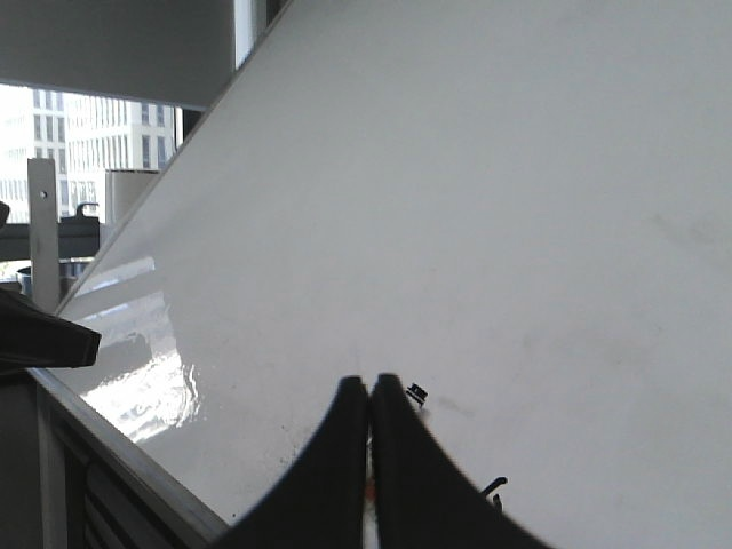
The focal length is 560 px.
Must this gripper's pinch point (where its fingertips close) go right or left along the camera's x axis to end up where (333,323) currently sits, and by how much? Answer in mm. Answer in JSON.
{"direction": "left", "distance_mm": 33}

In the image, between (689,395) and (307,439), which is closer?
(689,395)

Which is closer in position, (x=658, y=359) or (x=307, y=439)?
(x=658, y=359)

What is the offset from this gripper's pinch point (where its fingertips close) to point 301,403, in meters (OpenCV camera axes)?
(-0.058, 0.084, 0.344)

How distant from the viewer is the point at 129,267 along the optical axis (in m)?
0.817

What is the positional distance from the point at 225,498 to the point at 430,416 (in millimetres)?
190

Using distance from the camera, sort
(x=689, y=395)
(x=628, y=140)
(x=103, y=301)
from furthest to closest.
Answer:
(x=103, y=301) > (x=628, y=140) > (x=689, y=395)

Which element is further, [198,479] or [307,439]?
[198,479]

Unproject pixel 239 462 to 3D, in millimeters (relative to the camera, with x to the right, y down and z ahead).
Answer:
(-108, 165, 465)

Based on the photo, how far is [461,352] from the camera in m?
0.395

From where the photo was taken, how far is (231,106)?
924mm

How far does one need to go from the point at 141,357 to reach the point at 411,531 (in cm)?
66.0

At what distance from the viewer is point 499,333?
15.14 inches

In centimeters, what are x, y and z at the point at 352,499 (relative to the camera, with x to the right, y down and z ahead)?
(-0.2, 2.9, 7.0)

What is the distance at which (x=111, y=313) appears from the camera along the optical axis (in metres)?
0.769

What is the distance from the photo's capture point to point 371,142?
610 millimetres

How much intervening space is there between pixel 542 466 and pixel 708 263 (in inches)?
5.91

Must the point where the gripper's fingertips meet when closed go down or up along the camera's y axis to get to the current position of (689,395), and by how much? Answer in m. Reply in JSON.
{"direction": "down", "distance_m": 0.037}

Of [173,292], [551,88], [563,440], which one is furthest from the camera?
[173,292]

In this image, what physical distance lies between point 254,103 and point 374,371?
0.579 metres

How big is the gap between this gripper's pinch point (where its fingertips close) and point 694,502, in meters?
0.230

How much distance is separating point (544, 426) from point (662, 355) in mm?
77

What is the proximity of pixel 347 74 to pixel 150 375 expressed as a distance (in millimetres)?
438

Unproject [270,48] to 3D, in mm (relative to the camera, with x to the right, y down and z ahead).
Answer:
(-171, -365, 961)

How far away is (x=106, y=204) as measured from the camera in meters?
1.246

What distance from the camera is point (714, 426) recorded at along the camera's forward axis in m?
0.280

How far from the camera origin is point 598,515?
0.289m
